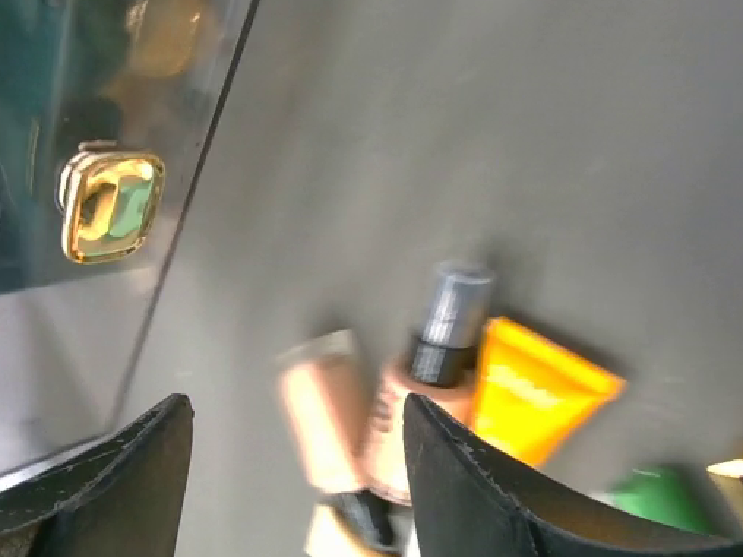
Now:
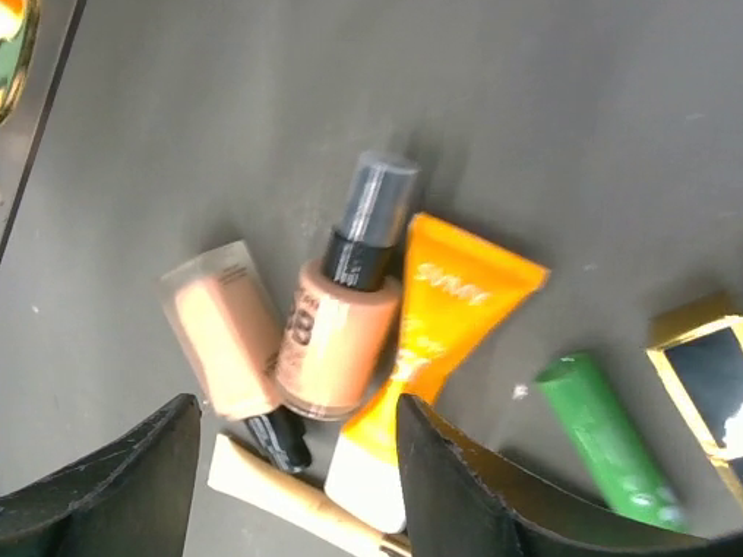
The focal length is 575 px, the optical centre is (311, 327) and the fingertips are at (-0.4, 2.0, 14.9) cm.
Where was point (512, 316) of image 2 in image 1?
[592, 422]
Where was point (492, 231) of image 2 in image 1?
[568, 339]
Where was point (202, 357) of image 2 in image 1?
[301, 433]
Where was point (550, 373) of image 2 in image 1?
[628, 484]
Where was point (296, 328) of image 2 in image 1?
[375, 416]
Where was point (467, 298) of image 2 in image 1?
[538, 402]
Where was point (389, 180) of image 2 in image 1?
[460, 289]
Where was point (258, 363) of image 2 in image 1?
[350, 444]
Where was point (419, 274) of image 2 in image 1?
[489, 375]
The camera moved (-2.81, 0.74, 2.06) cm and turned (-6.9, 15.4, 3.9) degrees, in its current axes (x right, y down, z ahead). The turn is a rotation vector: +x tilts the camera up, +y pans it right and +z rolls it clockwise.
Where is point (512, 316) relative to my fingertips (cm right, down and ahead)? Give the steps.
Match in image 1: (592, 422)
Lens distortion: small
Corrected for the turn = (592, 422) rotated by (6.9, -15.4, -3.9) degrees = (420, 334)
Shift in x = 420 - 512 = -92 px
Pixels from centre = 420 - 311 = 109 px
Depth = (focal length * move right - pixels from centre * move ahead) / shift = (575 * (-2.81) - 109 * 2.06) / (-92) = (-1615.75 - 224.54) / (-92) = -1840.29 / (-92) = 20.0 cm
Right of the camera = (x - centre x) * depth / focal length = (512 - 311) * 20.0 / 575 = 7.0 cm
Down from the camera = (y - centre y) * depth / focal length = (316 - 327) * 20.0 / 575 = -0.4 cm
From the fingertips = (right, down, depth) - fingertips = (7.0, -0.4, 20.0) - (-0.4, 2.0, 14.9) = (7.4, -2.4, 5.1) cm
If I closed now, would that point be between the fingertips? no
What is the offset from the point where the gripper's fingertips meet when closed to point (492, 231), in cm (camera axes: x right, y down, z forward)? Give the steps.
Match in image 1: (568, 339)
Lens distortion: small
Corrected for the turn = (568, 339) rotated by (6.9, -15.4, -3.9) degrees = (398, 260)
Shift in x = 398 - 492 = -94 px
Pixels from centre = 398 - 311 = 87 px
Depth = (focal length * move right - pixels from centre * move ahead) / shift = (575 * (-2.81) - 87 * 2.06) / (-94) = (-1615.75 - 179.22) / (-94) = -1794.97 / (-94) = 19.1 cm
Right of the camera = (x - centre x) * depth / focal length = (492 - 311) * 19.1 / 575 = 6.0 cm
Down from the camera = (y - centre y) * depth / focal length = (231 - 327) * 19.1 / 575 = -3.2 cm
From the fingertips = (right, down, depth) - fingertips = (6.0, -3.2, 19.1) - (-0.4, 2.0, 14.9) = (6.4, -5.2, 4.2) cm
If I closed now, would that point be between the fingertips? no
